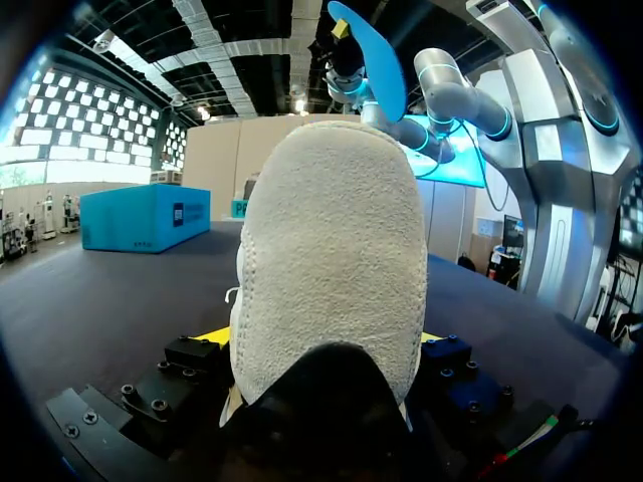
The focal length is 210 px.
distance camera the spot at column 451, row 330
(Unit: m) 0.16 m
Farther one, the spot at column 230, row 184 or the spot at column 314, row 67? The spot at column 314, row 67
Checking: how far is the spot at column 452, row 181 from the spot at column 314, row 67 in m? 4.73 m
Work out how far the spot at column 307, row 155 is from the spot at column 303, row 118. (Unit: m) 2.49 m
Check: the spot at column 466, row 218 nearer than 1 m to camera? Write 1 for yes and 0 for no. 0
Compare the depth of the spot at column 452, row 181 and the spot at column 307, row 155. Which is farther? The spot at column 452, row 181
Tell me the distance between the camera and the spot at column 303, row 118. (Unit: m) 2.10 m
